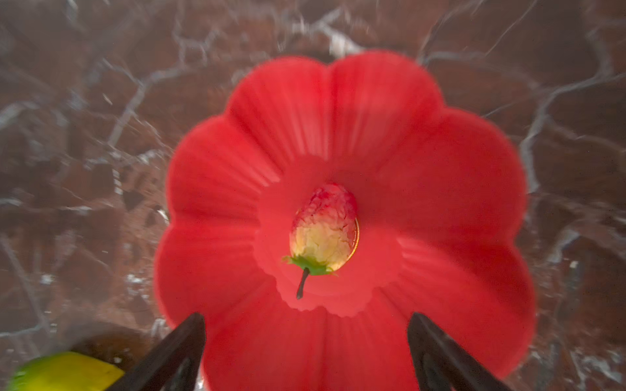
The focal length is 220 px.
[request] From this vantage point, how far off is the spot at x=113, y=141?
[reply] Roughly 24.8 cm from the viewpoint.
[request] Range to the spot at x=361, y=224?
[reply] Looks like 19.4 cm.
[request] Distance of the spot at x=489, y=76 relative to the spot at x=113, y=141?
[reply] That's roughly 39.1 cm.
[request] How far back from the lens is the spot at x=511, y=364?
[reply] Close to 12.4 cm.
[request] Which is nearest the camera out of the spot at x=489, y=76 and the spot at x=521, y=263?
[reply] The spot at x=521, y=263 sits closer.
